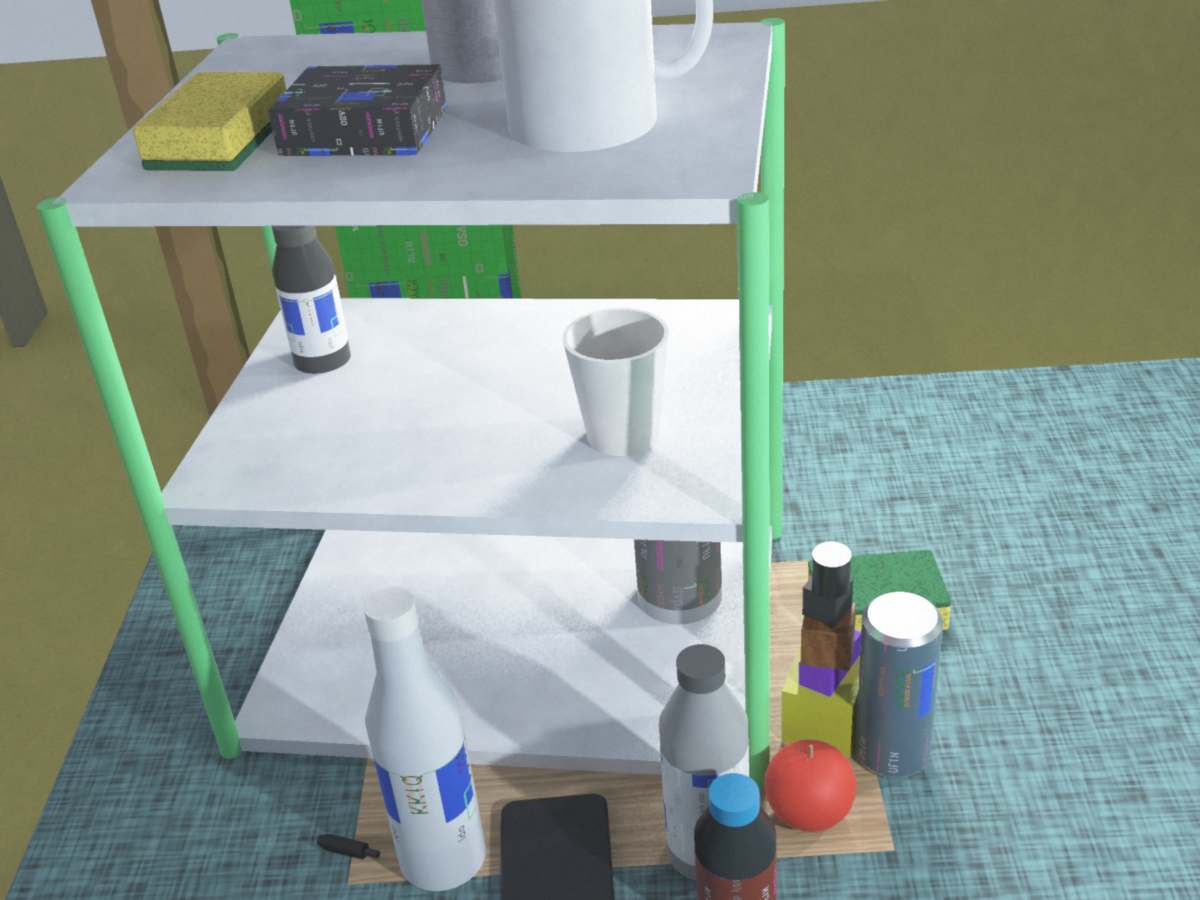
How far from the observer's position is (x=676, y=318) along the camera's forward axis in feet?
3.478

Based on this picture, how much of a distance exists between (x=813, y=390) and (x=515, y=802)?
589 millimetres

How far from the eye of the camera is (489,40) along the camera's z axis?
876mm

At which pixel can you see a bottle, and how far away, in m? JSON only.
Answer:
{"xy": [309, 300], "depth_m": 0.996}

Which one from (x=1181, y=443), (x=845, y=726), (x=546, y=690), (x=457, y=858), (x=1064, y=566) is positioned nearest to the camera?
(x=457, y=858)

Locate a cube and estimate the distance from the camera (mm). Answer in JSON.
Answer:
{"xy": [828, 642], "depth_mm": 949}

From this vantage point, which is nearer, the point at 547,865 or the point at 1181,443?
the point at 547,865

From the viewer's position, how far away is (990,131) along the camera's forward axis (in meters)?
4.149

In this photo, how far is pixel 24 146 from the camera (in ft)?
15.183

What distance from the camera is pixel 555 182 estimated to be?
0.755 m

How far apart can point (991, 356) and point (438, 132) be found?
8.203 feet

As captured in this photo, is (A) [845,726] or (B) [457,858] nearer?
(B) [457,858]

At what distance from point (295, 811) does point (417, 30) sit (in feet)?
7.132

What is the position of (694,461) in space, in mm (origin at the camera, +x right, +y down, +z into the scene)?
(62, 8, 905)

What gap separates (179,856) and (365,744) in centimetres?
14.9

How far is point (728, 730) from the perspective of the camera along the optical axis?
0.843 m

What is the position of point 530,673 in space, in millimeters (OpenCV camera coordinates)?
(-54, 173, 1065)

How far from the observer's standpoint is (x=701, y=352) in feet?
3.335

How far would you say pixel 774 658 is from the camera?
3.541 ft
